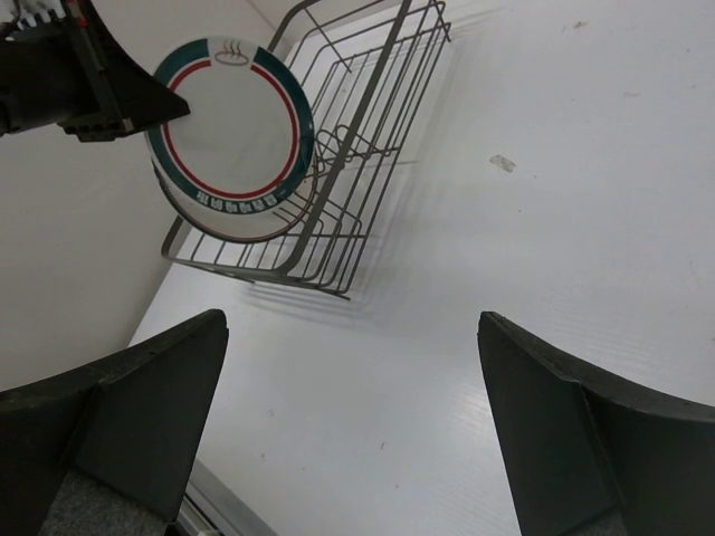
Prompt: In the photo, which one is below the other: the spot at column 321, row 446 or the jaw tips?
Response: The spot at column 321, row 446.

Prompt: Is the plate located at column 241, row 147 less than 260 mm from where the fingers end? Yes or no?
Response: No.

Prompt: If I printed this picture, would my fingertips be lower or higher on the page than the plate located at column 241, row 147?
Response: Lower.

